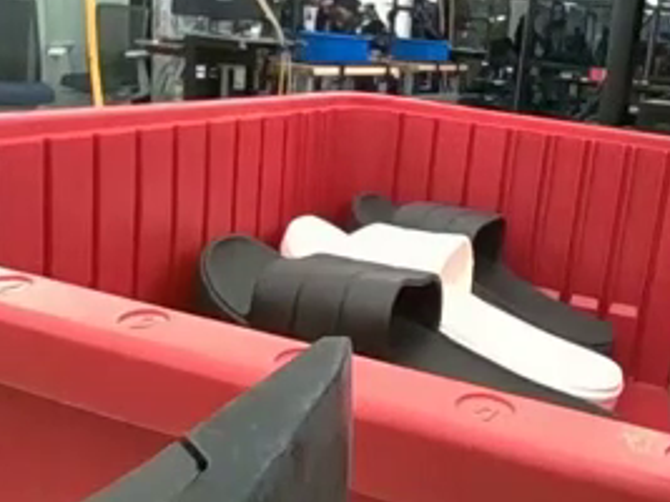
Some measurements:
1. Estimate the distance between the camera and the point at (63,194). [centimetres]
40.9 cm
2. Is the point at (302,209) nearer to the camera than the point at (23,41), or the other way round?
The point at (302,209)
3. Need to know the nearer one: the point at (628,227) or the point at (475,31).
The point at (628,227)
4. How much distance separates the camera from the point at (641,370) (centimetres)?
61.5 cm
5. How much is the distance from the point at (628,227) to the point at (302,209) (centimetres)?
25.2 cm
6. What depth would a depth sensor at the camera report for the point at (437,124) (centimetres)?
67.3 cm
